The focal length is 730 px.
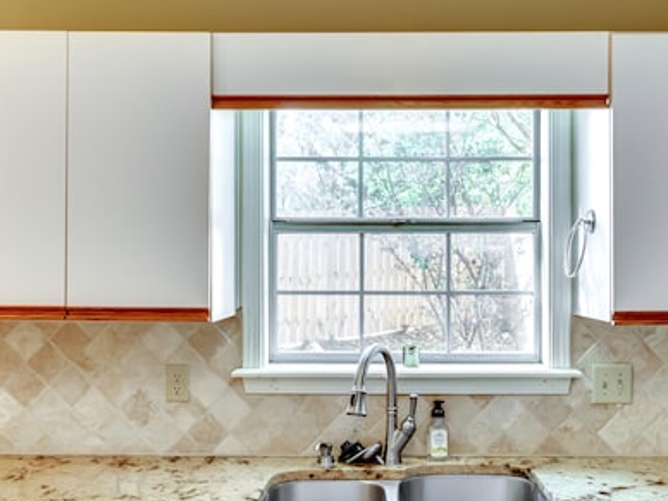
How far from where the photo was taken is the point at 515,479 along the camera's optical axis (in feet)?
6.85

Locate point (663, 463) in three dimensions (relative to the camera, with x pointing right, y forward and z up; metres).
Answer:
(0.97, 2.09, -0.63)

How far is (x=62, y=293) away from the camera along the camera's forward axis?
1964 millimetres

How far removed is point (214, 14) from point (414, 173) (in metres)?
0.80

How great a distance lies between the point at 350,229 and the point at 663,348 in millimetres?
1039

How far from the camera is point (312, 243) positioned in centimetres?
238

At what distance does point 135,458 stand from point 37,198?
83 centimetres

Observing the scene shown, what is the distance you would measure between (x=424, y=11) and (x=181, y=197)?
3.14 ft

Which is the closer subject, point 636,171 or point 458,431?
point 636,171

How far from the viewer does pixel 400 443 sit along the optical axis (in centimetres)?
211

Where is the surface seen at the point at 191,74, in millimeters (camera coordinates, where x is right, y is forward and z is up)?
(-370, 1937, 460)

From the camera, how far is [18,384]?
2.31m

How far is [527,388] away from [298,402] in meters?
0.70

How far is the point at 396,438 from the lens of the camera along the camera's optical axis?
2104 mm

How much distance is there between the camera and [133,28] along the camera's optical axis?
7.57 feet

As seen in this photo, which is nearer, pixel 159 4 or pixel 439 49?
pixel 439 49

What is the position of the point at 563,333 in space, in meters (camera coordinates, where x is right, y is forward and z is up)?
(0.71, 2.22, -0.26)

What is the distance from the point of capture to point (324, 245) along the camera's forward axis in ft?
7.81

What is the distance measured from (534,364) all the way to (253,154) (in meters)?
1.11

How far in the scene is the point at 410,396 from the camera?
2149 millimetres

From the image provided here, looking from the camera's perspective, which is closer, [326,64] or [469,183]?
[326,64]
